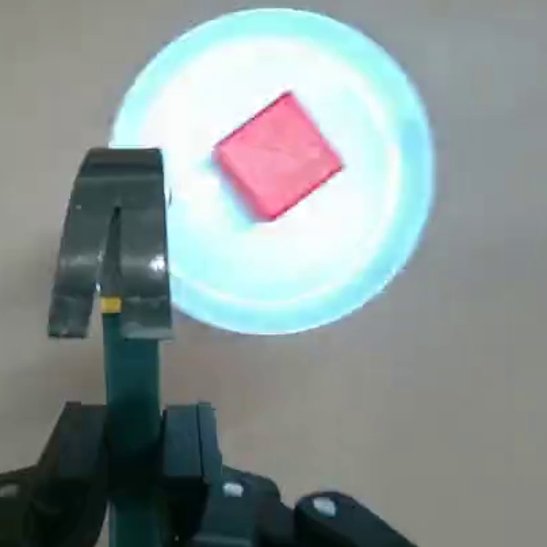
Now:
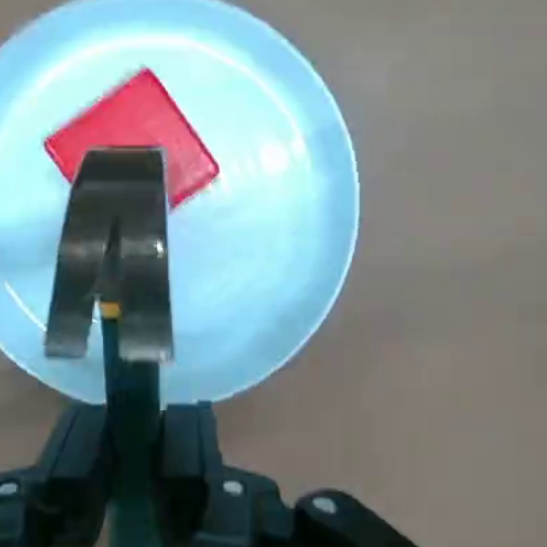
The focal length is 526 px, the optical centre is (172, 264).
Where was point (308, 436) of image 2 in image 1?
[393, 358]
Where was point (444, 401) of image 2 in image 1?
[502, 326]
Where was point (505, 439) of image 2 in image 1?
out of view
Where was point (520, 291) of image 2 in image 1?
out of view
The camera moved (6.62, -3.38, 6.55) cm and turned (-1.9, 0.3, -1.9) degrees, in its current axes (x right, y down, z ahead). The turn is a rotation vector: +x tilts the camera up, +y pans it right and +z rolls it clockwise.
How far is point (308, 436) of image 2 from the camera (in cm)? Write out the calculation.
Same point in image 1: (393, 358)
Lens distortion: small
Without the rotation = (393, 358) rotated by (1.9, -0.3, 1.9) degrees = (386, 347)
Shift in y = 347 - 436 = -89 px
Pixels from centre = 347 - 264 = 83 px
Depth = (focal length × move down - pixels from centre × move ahead) / shift = (526 × (-3.38) - 83 × 6.55) / (-89) = (-1777.88 - 543.65) / (-89) = -2321.53 / (-89) = 26.1 cm
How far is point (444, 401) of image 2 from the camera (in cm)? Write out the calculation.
Same point in image 1: (502, 326)
Lens distortion: small
Without the rotation = (502, 326) rotated by (1.9, -0.3, 1.9) degrees = (495, 319)
Shift in y = 319 - 401 = -82 px
Pixels from centre = 319 - 264 = 55 px
Depth = (focal length × move down - pixels from centre × move ahead) / shift = (526 × (-3.38) - 55 × 6.55) / (-82) = (-1777.88 - 360.25) / (-82) = -2138.13 / (-82) = 26.1 cm
